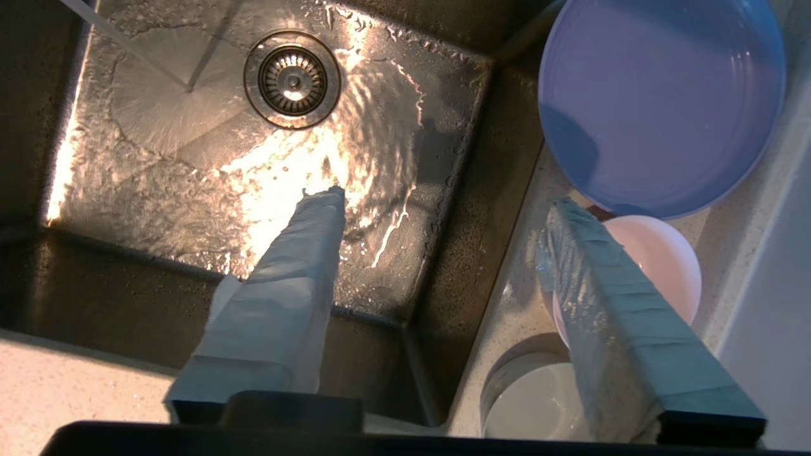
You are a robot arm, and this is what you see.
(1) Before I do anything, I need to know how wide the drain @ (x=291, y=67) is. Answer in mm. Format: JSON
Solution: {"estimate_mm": 119}
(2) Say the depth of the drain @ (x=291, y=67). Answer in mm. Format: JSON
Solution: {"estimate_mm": 522}
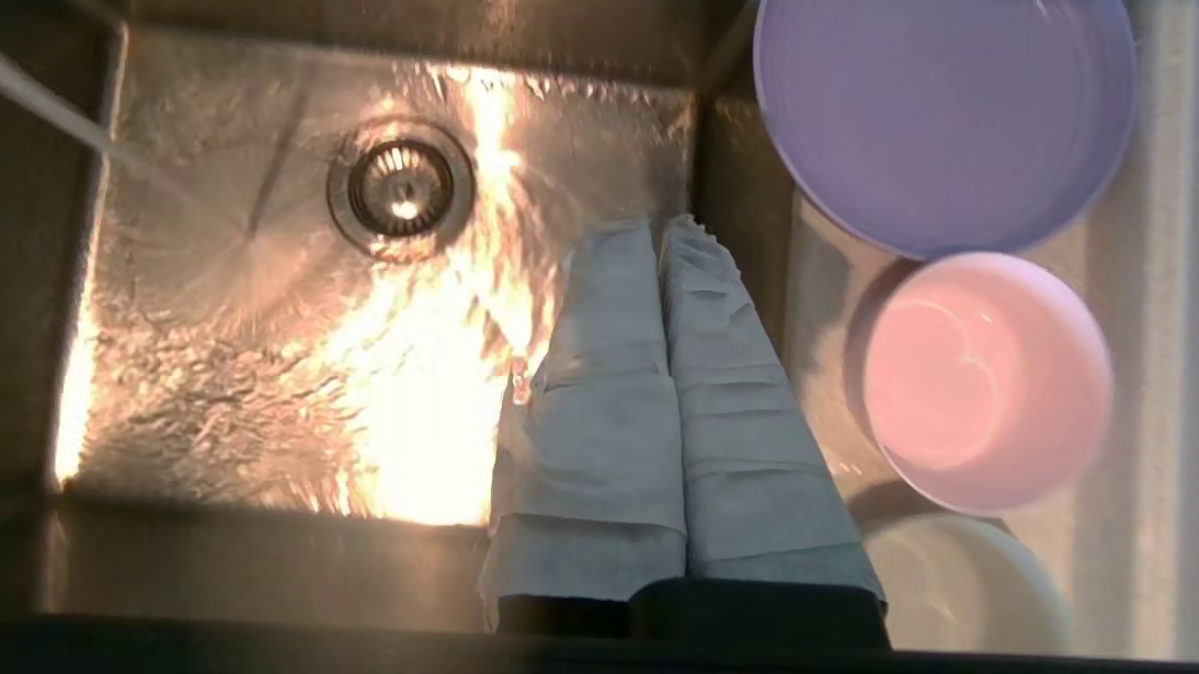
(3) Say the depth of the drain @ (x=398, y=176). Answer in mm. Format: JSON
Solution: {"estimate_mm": 590}
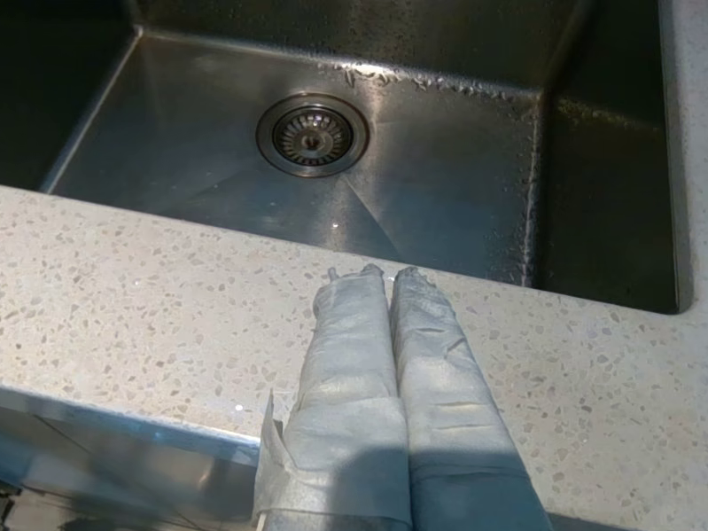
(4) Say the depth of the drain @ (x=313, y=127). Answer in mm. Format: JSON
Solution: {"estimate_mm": 604}
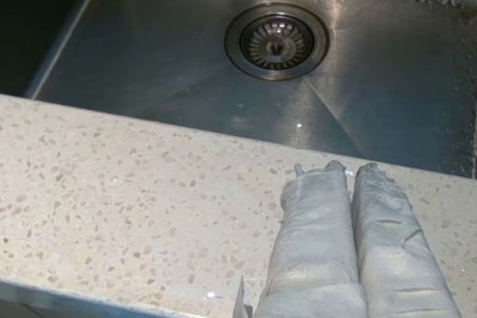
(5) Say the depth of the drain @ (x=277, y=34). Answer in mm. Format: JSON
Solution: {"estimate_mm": 604}
